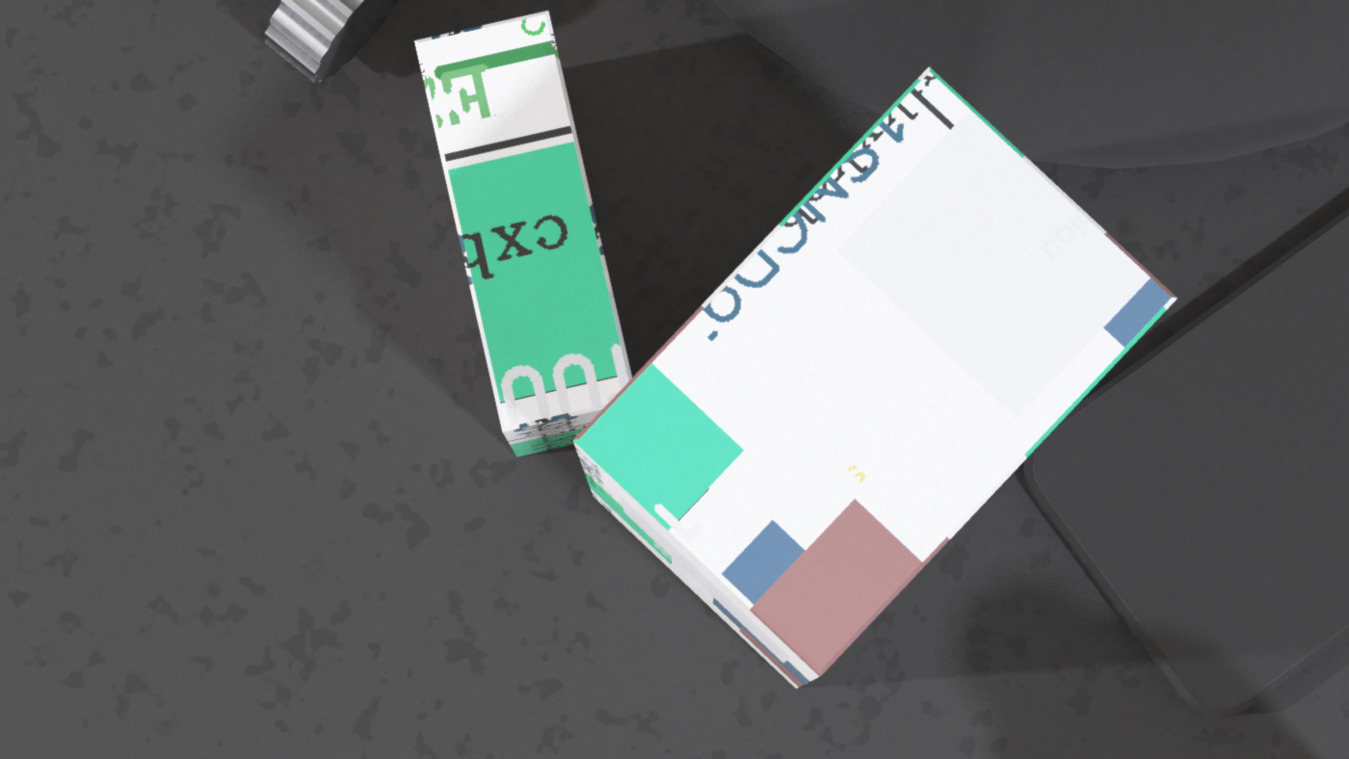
What's the distance between the spot at (1243, 437) and the box at (866, 379)?
=> approx. 17.9 cm
Depth of the spot at (580, 286) from the viewer?
=> approx. 80.8 cm
Does the camera see the spot at (240, 19) at a greater distance than the spot at (859, 218)? True or false?
=> true
distance camera the box at (866, 379)
=> approx. 71.5 cm
What's the 3D distance the spot at (859, 218) to the spot at (502, 279)?
=> approx. 11.5 cm
Check whether the distance from the camera to the spot at (1246, 117) exceeds 200 cm. True or false?
=> false
Tell me the distance between the spot at (240, 19) and the spot at (580, 286).
=> approx. 12.7 cm
How far off is the spot at (1243, 437) from whoever took this picture?
=> approx. 86.8 cm
